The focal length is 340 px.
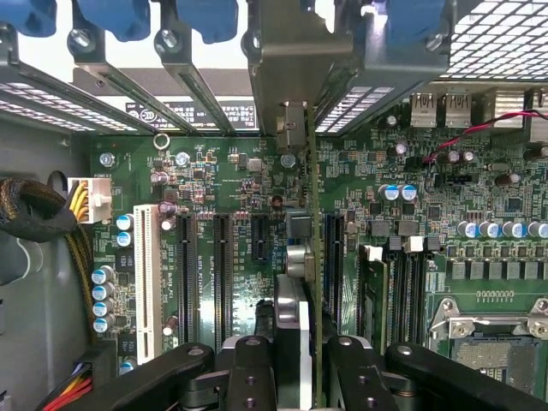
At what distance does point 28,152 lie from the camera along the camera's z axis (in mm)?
149

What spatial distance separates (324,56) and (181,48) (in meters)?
0.03

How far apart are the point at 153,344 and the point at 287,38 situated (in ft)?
0.55

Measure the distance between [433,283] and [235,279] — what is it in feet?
0.37

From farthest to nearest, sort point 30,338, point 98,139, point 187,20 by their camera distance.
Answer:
point 98,139, point 30,338, point 187,20

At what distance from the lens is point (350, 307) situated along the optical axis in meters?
0.19

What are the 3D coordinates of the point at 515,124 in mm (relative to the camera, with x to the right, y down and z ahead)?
(115, -40, 158)

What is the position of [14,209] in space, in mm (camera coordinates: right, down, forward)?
(-97, 0, 125)

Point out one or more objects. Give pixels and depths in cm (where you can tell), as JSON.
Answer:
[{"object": "gpu", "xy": [301, 256]}, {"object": "green motherboard", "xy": [230, 188], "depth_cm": 18.7}, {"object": "open processor socket", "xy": [488, 342], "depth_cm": 19.2}]

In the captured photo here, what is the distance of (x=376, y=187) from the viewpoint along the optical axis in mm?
188

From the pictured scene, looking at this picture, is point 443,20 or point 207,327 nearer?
point 443,20

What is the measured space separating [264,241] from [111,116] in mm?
96

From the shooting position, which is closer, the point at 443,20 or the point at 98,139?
the point at 443,20

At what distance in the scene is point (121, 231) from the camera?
0.609ft

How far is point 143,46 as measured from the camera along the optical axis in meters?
0.08

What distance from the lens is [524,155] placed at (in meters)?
0.19

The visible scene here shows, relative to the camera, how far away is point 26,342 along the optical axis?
0.487 feet

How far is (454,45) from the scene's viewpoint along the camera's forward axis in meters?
0.11
